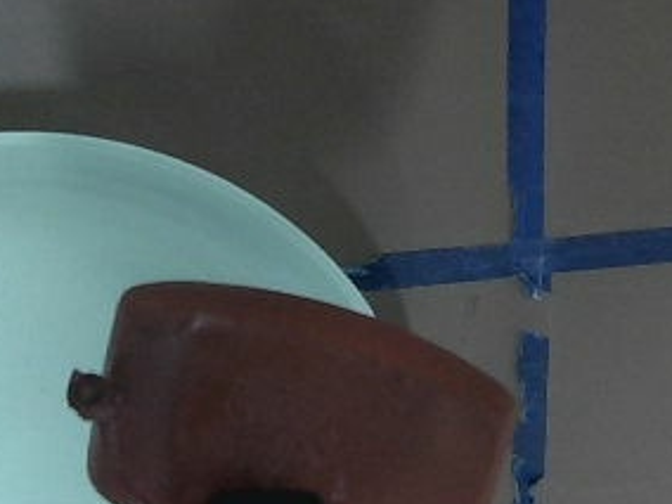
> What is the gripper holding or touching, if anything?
Can't tell; no gripper is clearly visible
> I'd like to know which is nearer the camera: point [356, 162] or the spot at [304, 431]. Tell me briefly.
The spot at [304, 431].
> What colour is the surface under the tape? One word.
Grey
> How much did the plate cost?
Can't tell from the photo
